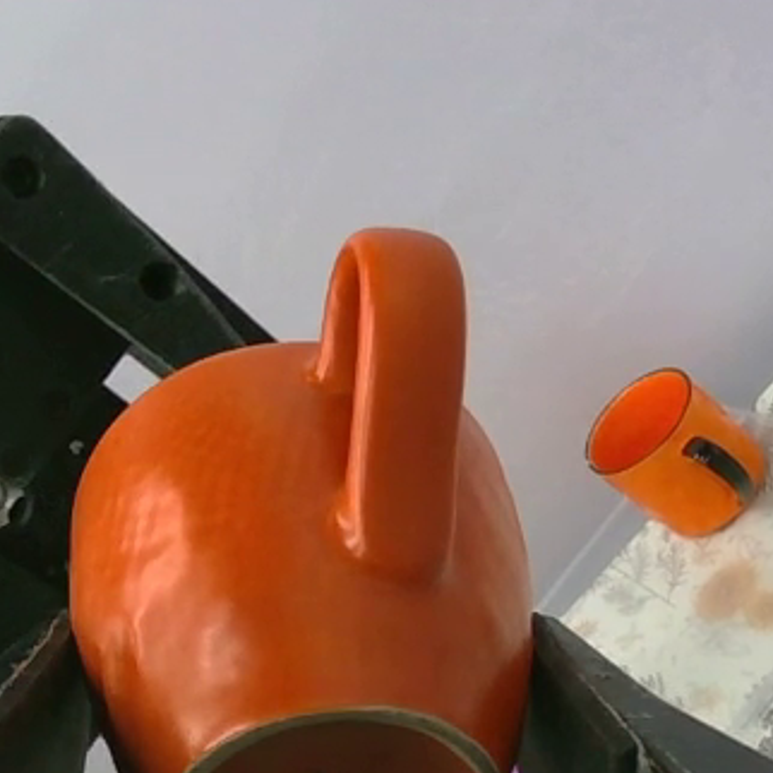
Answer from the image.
### Which side of the photo, bottom or top, should a crop start from so that the orange mug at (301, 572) disappears before the looped handle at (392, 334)?
bottom

### Cropping in from just one edge, from which edge, top or bottom, would the orange mug survive longer than the looped handle?
top

